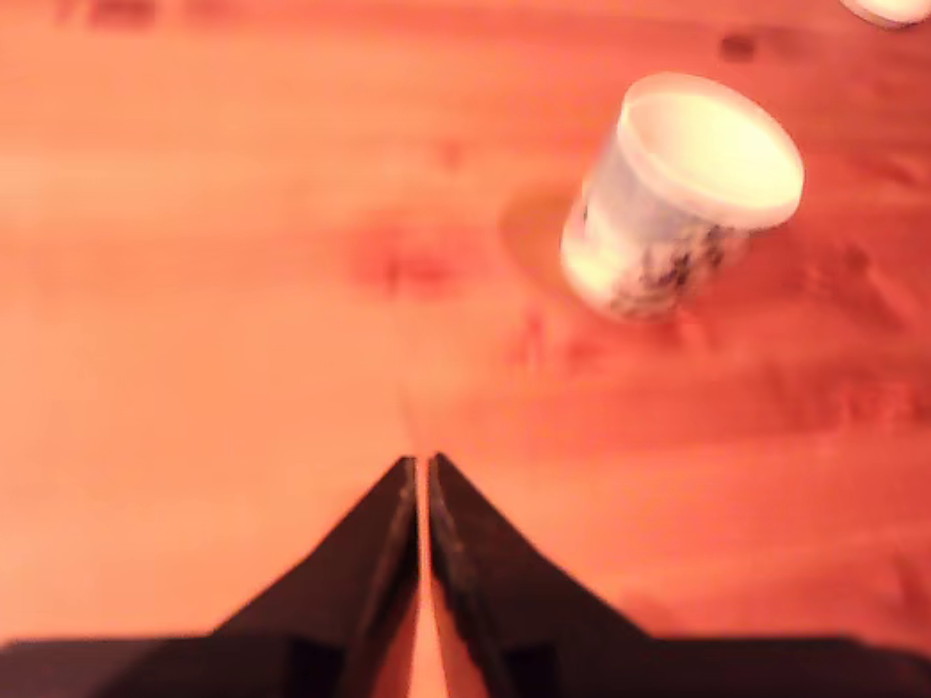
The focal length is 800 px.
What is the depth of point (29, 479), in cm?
27.2
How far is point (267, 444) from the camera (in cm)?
30.1
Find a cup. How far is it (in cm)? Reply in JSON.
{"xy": [657, 202], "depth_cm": 32.9}
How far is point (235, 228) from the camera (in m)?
0.361
